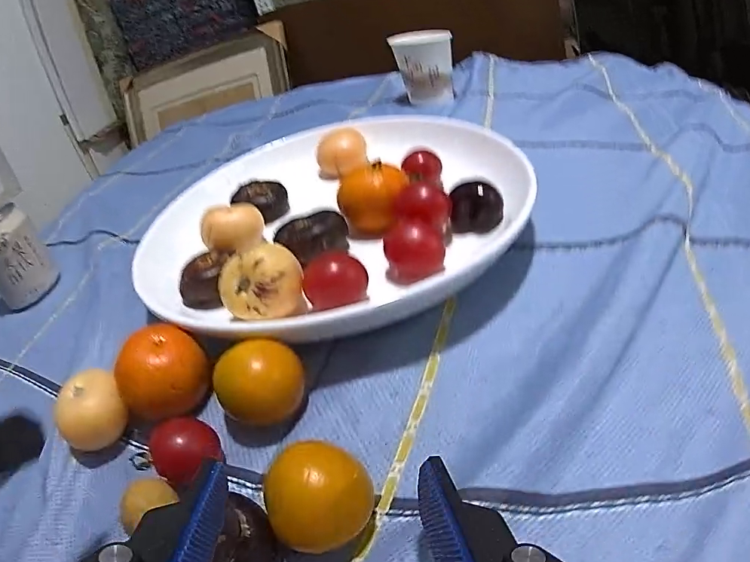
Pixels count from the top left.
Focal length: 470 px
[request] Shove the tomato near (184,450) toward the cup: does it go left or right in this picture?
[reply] right
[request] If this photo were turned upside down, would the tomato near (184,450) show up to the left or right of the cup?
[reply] right
